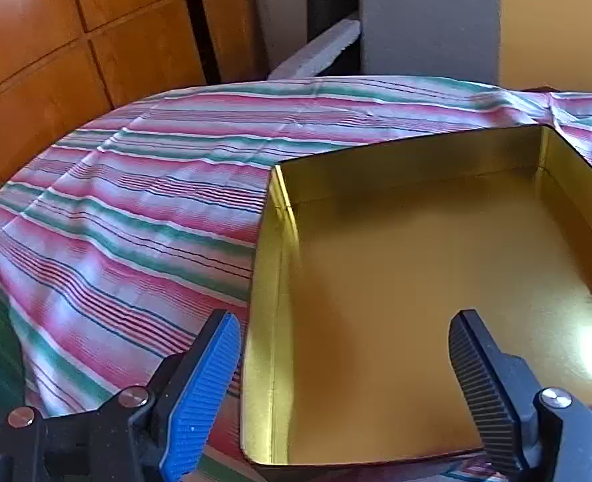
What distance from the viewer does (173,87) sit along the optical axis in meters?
1.095

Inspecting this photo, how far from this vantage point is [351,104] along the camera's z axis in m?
0.539

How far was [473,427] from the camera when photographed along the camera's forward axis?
0.208 meters

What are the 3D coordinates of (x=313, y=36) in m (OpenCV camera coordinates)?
(0.043, -0.615, 1.128)

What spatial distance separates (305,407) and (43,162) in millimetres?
679

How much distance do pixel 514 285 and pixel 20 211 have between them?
0.657 m

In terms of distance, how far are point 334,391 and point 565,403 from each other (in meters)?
0.196

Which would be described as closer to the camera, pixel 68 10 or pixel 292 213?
pixel 292 213

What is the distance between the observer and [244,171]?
1.541ft

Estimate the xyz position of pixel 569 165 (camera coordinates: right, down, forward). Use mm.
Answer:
(241, -64, 299)

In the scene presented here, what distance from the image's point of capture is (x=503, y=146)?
13.60 inches

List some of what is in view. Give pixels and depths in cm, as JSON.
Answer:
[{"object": "empty gold-lined tin box", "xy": [286, 274], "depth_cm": 33.2}]

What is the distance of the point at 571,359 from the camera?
0.710 ft

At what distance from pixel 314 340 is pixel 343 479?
4.53 inches

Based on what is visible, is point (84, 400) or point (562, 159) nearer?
point (84, 400)

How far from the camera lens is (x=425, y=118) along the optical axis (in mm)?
479

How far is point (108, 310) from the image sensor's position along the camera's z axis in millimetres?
346

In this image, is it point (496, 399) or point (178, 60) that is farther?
point (178, 60)
